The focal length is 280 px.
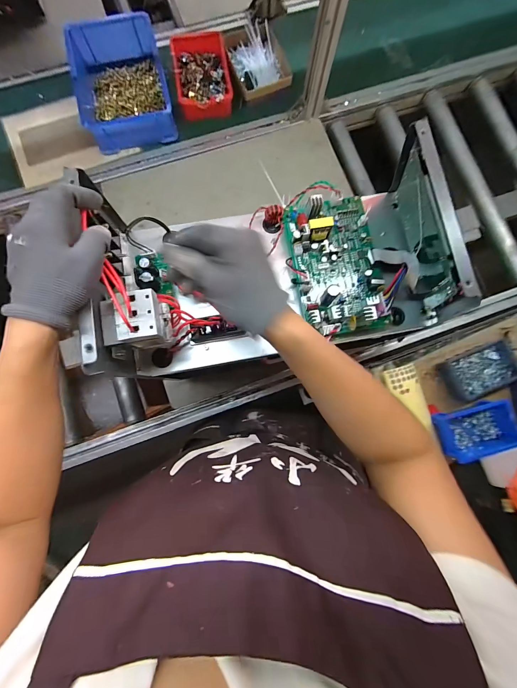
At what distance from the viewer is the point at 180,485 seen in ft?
0.779

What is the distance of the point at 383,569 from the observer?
0.185 meters

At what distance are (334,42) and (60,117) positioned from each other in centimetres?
69.4

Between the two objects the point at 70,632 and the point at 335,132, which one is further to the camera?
the point at 335,132

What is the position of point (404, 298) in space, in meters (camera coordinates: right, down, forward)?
(0.232, -0.072, 0.452)

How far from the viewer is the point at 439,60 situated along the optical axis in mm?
802

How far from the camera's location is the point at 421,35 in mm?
798

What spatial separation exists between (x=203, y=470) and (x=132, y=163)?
80.1 cm

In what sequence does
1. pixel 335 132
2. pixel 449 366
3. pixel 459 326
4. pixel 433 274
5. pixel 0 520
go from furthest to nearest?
pixel 335 132 → pixel 459 326 → pixel 449 366 → pixel 433 274 → pixel 0 520

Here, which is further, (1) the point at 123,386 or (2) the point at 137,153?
(2) the point at 137,153

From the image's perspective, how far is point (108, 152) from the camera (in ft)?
2.395

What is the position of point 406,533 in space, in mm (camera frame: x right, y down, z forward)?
(109, 140, 209)

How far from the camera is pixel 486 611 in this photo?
16.6 cm

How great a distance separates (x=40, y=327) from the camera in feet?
0.826

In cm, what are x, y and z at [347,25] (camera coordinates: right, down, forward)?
(24.4, -88.0, 78.3)

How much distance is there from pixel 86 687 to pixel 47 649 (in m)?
0.033

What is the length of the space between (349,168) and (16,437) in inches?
33.89

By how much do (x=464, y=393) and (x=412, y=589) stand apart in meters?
0.550

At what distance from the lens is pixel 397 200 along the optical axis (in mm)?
453

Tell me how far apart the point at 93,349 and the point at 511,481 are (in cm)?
72.3

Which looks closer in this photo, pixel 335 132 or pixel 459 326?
pixel 459 326

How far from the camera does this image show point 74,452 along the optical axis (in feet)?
2.066

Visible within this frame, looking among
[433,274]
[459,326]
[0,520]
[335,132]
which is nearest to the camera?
[0,520]
